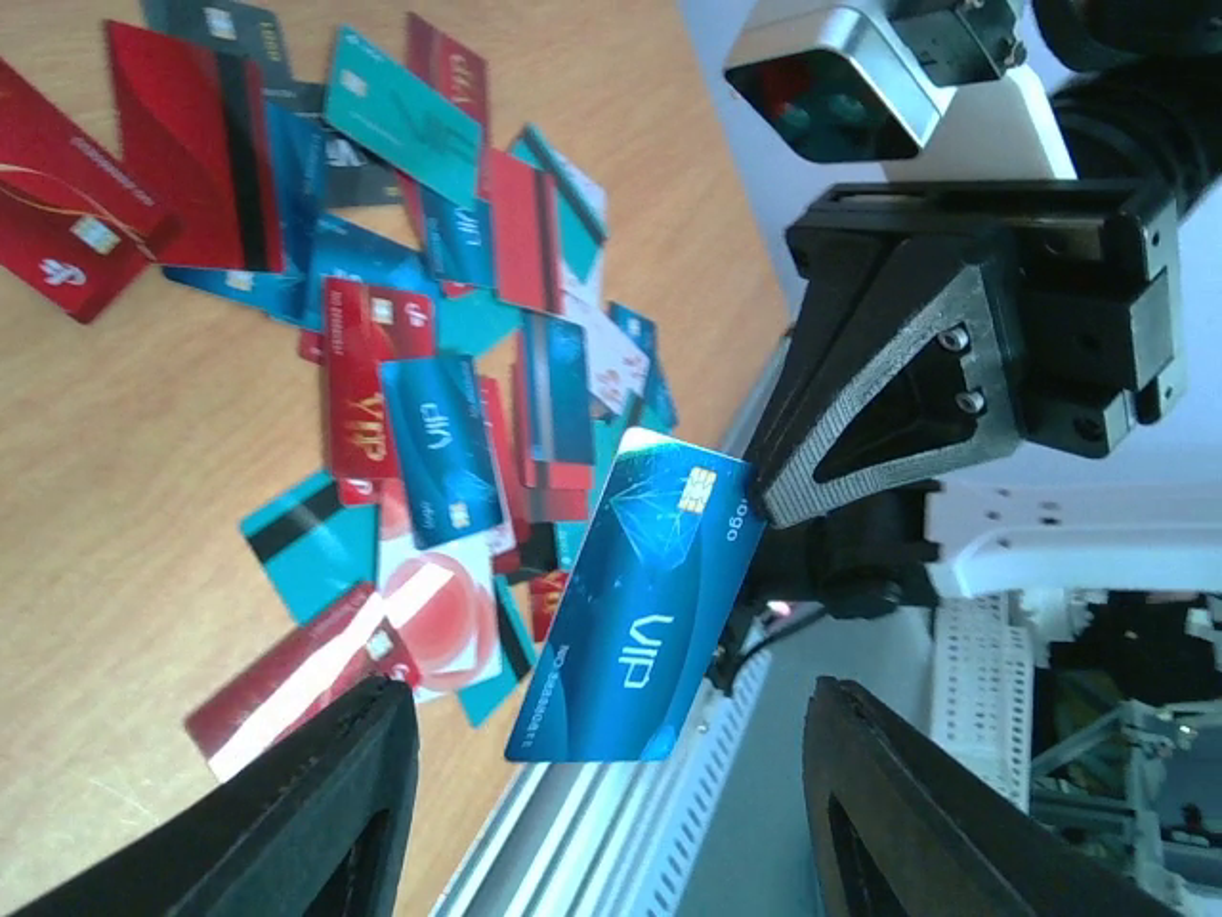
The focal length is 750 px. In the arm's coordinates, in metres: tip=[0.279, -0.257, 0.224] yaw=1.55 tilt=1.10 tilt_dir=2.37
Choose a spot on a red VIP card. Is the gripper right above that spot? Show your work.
Red VIP card: at (193, 128)
Going straight down, the gripper lands at: (40, 668)
Error right in the image ≈ 0.012 m
Error up in the image ≈ 0.192 m
Image right, in the arm's axes = (cos(yaw), sin(yaw)) = (cos(1.55), sin(1.55)) = (0.021, 1.000)
Image up, in the arm's axes = (-sin(yaw), cos(yaw)) = (-1.000, 0.021)
Move = error right × image right + error up × image up = 0.012 × (0.021, 1.000) + 0.192 × (-1.000, 0.021) = (-0.192, 0.016) m
New position = tip + move = (0.279, -0.257) + (-0.192, 0.016) = (0.087, -0.241) m
Length of the move = √((-0.192)² + 0.016²) = 0.193 m
Lined up (within 0.02 m)? 0.193 ≥ 0.02, so no
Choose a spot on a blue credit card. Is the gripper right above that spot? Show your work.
Blue credit card: at (673, 535)
Going straight down, the gripper lands at: (40, 668)
Error right in the image ≈ 0.074 m
Error up in the image ≈ 0.036 m
Image right, in the arm's axes = (cos(yaw), sin(yaw)) = (cos(1.55), sin(1.55)) = (0.021, 1.000)
Image up, in the arm's axes = (-sin(yaw), cos(yaw)) = (-1.000, 0.021)
Move = error right × image right + error up × image up = 0.074 × (0.021, 1.000) + 0.036 × (-1.000, 0.021) = (-0.034, 0.075) m
New position = tip + move = (0.279, -0.257) + (-0.034, 0.075) = (0.245, -0.182) m
Length of the move = √((-0.034)² + 0.075²) = 0.082 m
Lined up (within 0.02 m)? 0.082 ≥ 0.02, so no
